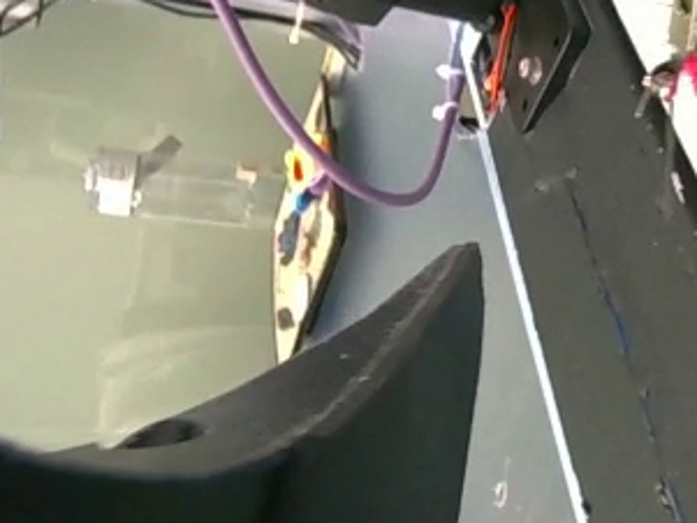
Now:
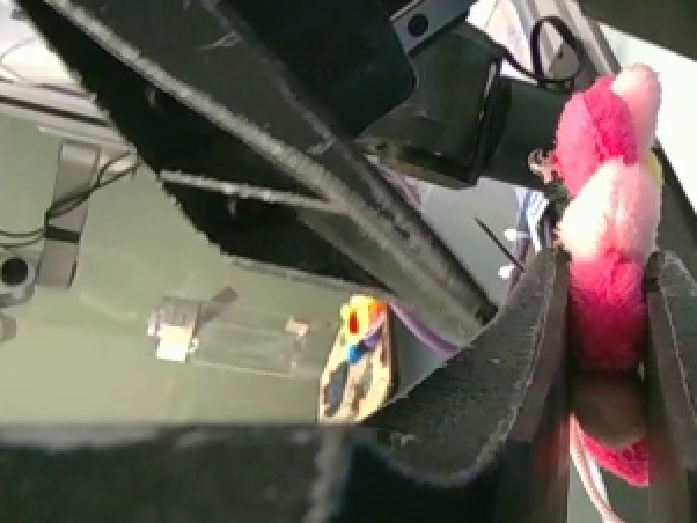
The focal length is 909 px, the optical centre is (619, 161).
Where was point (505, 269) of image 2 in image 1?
[440, 109]
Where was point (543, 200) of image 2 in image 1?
[475, 33]
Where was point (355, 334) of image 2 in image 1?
[300, 181]
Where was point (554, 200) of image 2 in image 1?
[489, 32]
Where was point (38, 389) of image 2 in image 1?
out of view
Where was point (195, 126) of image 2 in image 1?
moved
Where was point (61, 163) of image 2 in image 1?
out of view
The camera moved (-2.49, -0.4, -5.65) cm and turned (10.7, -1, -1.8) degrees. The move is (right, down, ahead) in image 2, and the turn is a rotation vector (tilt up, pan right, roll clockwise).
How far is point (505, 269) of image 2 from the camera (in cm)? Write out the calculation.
Same point in image 1: (440, 109)
Lens distortion: small
Corrected for the turn = (440, 109) rotated by (-10.7, 1, 1.8) degrees = (454, 274)
Parallax in x = 454 - 505 = -51 px
Pixels from centre = 454 - 619 = -165 px
Depth = (focal length · move right - pixels from centre · move ahead) / parallax = (909 · (-2.49) - (-165) · (-5.65)) / (-51) = (-2263.41 - 932.25) / (-51) = -3195.66 / (-51) = 62.7 cm
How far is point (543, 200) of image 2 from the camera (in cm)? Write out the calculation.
Same point in image 1: (475, 33)
Lens distortion: small
Corrected for the turn = (475, 33) rotated by (-10.7, 1, 1.8) degrees = (494, 200)
Parallax in x = 494 - 543 = -49 px
Pixels from centre = 494 - 619 = -125 px
Depth = (focal length · move right - pixels from centre · move ahead) / parallax = (909 · (-2.49) - (-125) · (-5.65)) / (-49) = (-2263.41 - 706.25) / (-49) = -2969.66 / (-49) = 60.6 cm
